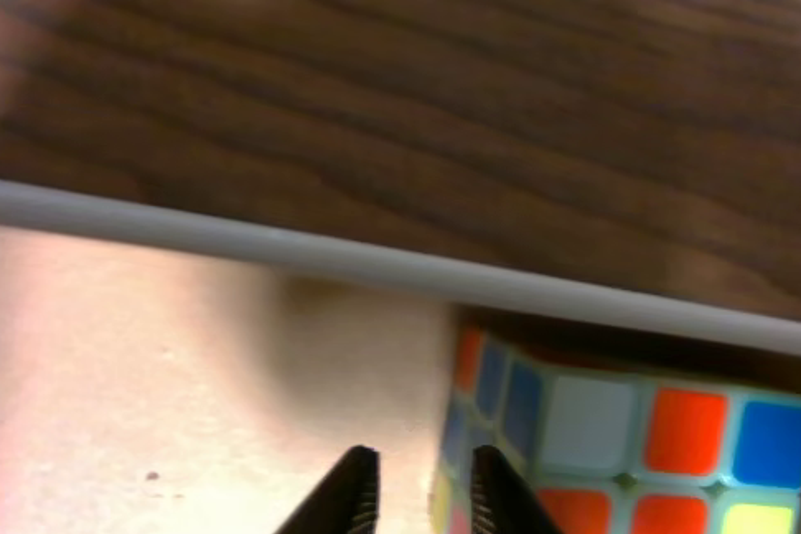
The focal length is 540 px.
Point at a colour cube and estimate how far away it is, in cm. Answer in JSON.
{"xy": [660, 457], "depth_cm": 9.7}
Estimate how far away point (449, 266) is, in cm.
14.5
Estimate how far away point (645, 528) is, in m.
0.096
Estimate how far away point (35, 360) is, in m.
0.124
